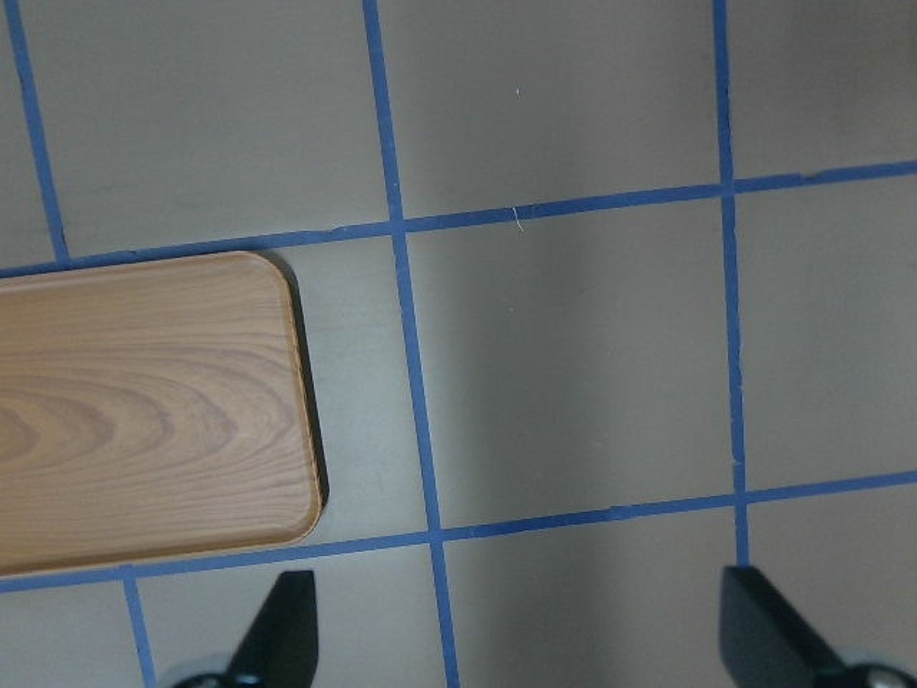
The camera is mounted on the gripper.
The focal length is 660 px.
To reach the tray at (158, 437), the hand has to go left.
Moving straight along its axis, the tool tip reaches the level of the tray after 33.5 cm.
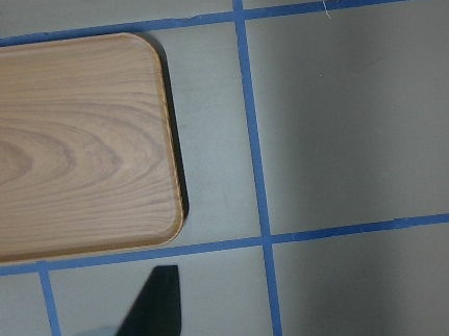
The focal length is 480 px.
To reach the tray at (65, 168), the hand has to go left.
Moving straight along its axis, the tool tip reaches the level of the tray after 33.5 cm.
